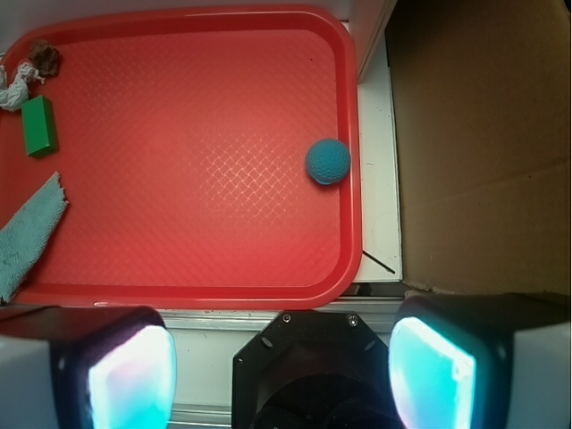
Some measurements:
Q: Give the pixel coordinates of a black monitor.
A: black monitor not visible
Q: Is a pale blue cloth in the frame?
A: yep
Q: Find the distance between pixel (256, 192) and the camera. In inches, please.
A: 12.5
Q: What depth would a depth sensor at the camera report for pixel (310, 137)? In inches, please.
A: 12.7
